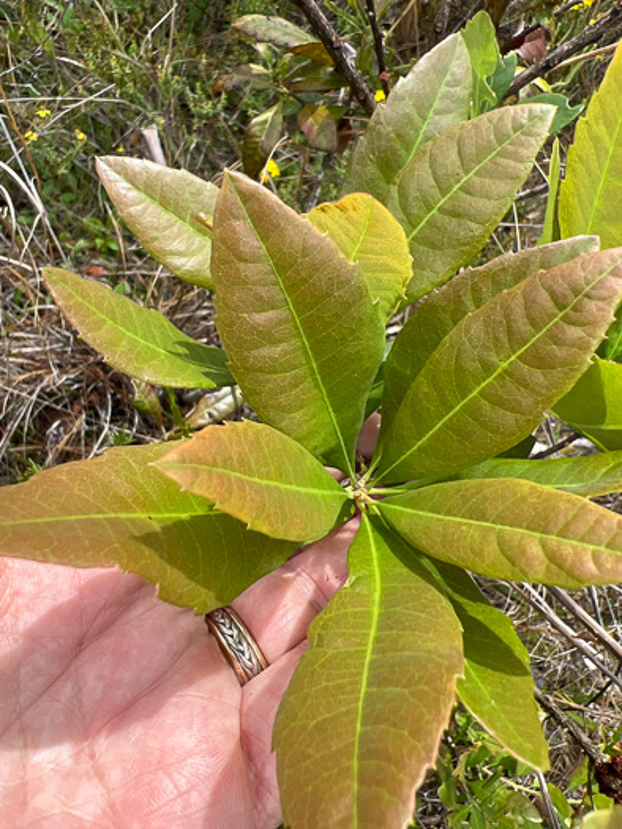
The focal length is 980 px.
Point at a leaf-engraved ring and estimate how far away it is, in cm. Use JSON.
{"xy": [236, 643], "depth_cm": 28.1}
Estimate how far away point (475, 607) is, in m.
0.23
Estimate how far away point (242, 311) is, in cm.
21.4
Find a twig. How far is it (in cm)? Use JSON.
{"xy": [570, 727], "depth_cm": 29.3}
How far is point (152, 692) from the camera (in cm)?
28.1
